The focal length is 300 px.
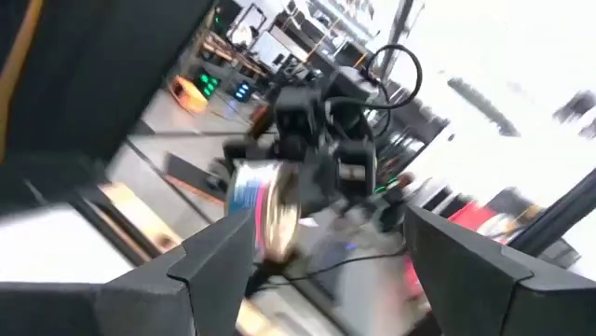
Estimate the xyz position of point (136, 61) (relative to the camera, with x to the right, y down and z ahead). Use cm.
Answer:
(-80.3, -53.6, 146.2)

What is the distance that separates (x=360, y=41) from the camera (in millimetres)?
4761

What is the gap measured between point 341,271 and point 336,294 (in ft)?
0.61

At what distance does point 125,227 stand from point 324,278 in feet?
2.14

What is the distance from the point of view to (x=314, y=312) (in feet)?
3.34

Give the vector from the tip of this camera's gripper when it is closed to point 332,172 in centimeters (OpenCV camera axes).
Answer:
(2.6, -1.8, 23.2)

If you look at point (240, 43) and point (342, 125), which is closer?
point (342, 125)

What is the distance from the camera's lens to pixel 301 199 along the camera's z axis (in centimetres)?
32.9

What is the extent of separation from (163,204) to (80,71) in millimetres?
1244

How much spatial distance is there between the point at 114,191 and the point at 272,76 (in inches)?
182.44

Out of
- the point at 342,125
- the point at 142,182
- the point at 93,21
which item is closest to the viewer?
the point at 342,125

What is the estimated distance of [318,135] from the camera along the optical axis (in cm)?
36.0

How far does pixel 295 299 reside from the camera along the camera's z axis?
1032mm

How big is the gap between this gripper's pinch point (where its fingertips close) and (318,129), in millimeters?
261

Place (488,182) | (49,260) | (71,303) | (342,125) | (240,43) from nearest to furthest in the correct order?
(71,303), (342,125), (49,260), (488,182), (240,43)

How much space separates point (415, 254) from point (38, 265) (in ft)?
2.31

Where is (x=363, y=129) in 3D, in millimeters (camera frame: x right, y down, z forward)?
(83, -55, 396)

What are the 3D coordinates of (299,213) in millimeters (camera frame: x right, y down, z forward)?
(-1, 46, 328)

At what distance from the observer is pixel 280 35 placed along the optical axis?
4.95 meters

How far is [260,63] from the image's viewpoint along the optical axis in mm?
5042

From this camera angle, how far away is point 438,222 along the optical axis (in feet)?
0.29

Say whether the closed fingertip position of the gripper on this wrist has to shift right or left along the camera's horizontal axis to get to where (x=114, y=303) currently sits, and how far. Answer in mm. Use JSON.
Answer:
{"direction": "left", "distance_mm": 34}

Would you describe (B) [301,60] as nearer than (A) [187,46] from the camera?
No

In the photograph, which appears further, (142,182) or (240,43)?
(240,43)

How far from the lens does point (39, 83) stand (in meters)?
1.34

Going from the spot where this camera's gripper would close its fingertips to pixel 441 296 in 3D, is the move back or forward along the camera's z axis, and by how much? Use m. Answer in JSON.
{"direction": "back", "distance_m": 0.026}

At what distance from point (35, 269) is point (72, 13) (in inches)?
46.46
